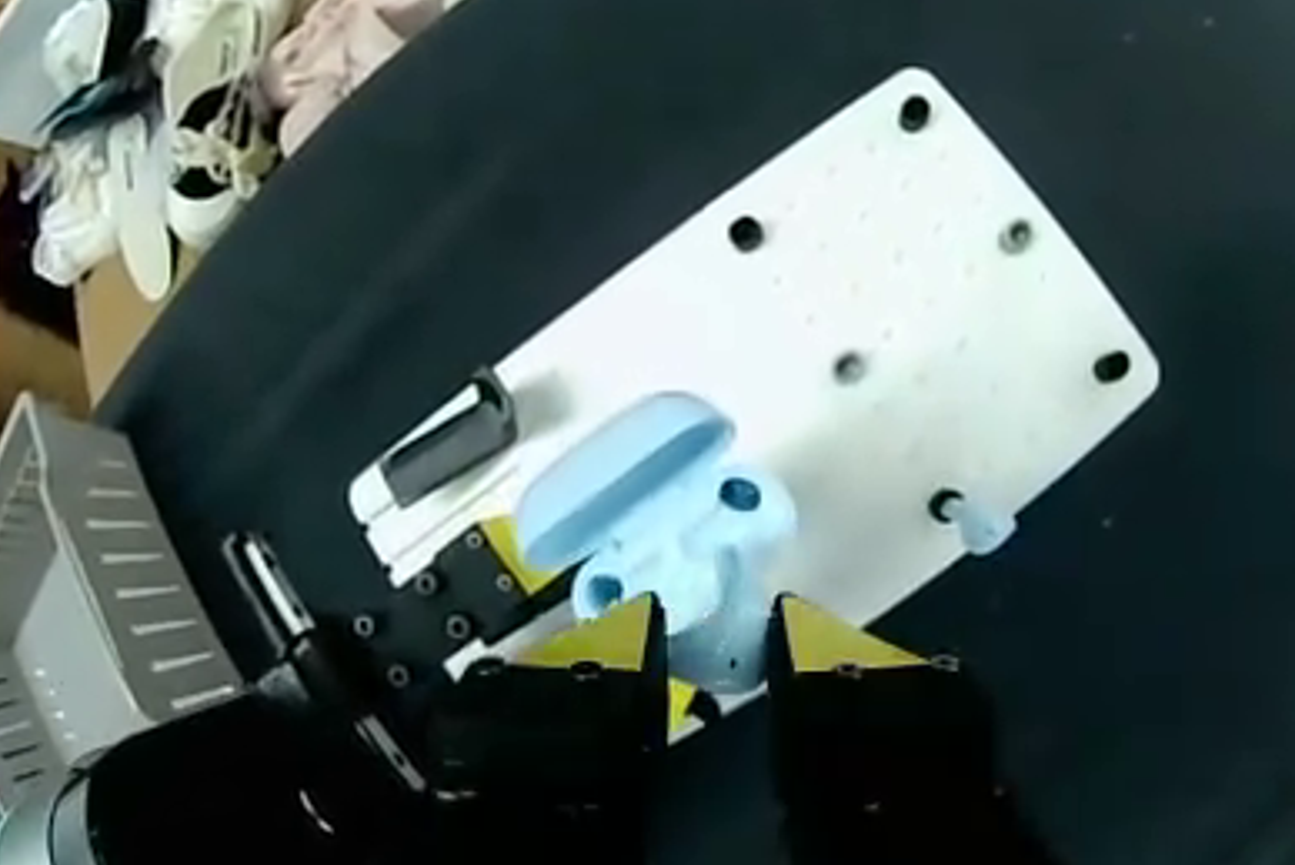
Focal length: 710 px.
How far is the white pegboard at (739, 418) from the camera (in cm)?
26.1
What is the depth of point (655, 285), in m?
0.261
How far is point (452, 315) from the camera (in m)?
0.281
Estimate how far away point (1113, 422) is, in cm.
23.1
